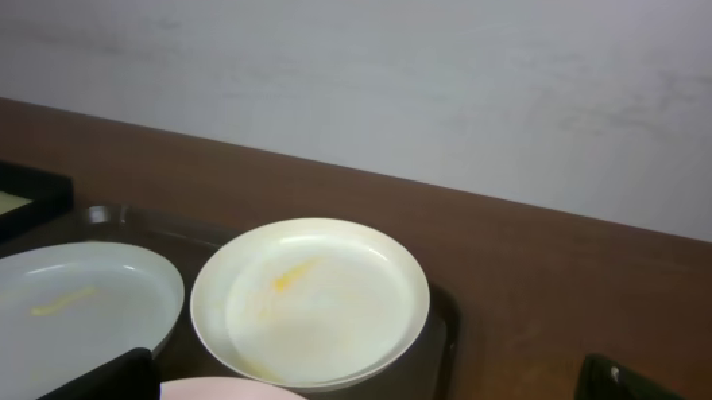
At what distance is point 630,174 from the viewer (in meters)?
0.55

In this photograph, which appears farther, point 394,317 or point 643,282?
point 643,282

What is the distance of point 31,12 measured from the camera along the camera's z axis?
29.54 inches

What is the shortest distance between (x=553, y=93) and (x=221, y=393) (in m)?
0.50

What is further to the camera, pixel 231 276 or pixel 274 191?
pixel 274 191

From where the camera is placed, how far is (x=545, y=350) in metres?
0.35

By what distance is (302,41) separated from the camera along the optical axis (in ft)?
2.03

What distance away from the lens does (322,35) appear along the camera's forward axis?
0.61 m

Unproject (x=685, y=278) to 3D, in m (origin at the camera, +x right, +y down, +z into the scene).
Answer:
(0.363, 0.086, 0.467)

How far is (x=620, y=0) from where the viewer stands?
1.578 ft

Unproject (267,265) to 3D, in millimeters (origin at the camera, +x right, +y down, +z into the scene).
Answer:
(-79, 59, 393)

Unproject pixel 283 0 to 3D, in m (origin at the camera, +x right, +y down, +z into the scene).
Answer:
(-0.098, -0.272, 0.604)

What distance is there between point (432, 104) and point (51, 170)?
0.52m

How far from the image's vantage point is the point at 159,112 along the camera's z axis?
75.0cm

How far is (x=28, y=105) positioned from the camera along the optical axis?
817 mm

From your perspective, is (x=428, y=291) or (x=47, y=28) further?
(x=47, y=28)

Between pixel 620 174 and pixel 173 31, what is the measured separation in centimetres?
67.1

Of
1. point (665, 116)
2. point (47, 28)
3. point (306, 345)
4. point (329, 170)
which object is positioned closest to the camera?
point (306, 345)

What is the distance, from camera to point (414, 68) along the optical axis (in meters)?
0.58

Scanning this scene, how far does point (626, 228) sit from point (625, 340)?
0.800 ft

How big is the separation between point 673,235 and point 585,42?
0.28m

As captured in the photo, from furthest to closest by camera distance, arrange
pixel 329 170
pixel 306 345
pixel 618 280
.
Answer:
1. pixel 329 170
2. pixel 618 280
3. pixel 306 345

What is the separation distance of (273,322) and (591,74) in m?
0.46
